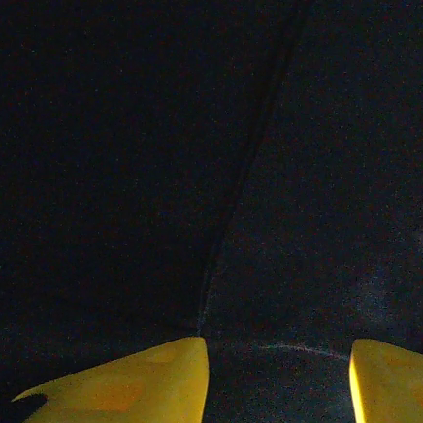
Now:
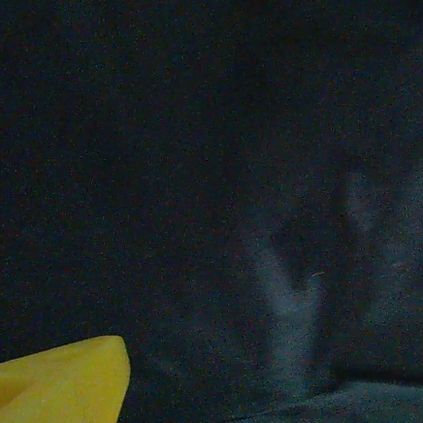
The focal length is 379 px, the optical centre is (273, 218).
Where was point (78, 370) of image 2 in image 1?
on the gripper
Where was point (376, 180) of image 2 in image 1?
out of view
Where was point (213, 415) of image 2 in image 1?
[341, 330]
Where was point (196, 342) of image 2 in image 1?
[389, 225]
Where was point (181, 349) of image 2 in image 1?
[370, 227]
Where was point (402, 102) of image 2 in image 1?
out of view
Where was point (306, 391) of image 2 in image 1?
out of view
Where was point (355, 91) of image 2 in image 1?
out of view
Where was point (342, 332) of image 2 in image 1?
out of view
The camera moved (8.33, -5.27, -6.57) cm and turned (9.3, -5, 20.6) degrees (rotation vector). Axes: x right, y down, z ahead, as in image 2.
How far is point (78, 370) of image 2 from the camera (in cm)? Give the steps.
Match in image 1: it moves with the camera, so can't triangulate
Depth ≈ 7.3 cm
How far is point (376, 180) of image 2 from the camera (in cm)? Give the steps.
Match in image 1: out of view, so can't triangulate
Depth ≈ 19.9 cm
